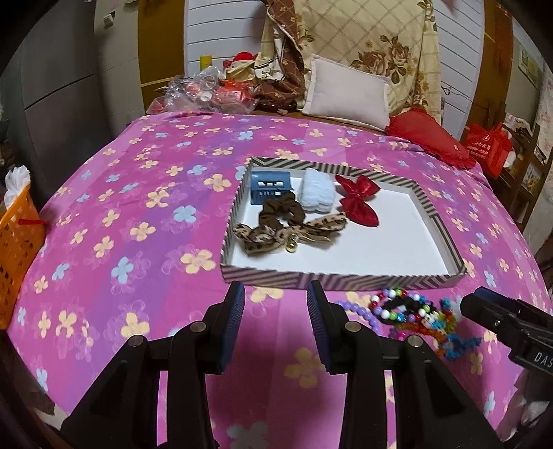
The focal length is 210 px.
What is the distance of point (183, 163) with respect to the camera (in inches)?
16.12

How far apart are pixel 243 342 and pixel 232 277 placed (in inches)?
2.71

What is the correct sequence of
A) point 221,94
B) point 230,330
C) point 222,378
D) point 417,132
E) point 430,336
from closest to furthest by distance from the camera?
point 230,330, point 222,378, point 430,336, point 417,132, point 221,94

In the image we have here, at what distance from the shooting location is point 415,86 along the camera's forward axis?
70.3 centimetres

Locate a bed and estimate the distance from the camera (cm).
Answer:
(145,193), 32.9 cm

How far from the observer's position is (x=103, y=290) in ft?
0.65

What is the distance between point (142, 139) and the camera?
0.49 metres

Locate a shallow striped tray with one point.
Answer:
[321, 276]

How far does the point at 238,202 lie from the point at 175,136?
39.6cm

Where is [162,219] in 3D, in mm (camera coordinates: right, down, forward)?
(-174, -20, 290)

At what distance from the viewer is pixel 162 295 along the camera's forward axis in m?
0.21

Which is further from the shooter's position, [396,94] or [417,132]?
[396,94]

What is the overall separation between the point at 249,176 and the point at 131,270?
0.23 m

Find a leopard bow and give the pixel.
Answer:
[276, 237]

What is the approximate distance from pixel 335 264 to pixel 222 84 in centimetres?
92.1

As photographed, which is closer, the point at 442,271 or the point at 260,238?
the point at 260,238

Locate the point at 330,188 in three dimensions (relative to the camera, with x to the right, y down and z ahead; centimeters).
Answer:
(7.8, -6.3, 29.8)

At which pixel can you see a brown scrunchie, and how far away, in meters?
(282,212), 0.274 meters

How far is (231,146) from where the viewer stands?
0.47 m

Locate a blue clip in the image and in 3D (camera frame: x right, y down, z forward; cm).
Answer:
(268, 192), at (-1.3, -5.8, 30.4)

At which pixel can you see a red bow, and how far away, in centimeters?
(357,200), 31.5 centimeters

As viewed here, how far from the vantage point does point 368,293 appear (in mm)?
228

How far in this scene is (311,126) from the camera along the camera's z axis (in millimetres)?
605
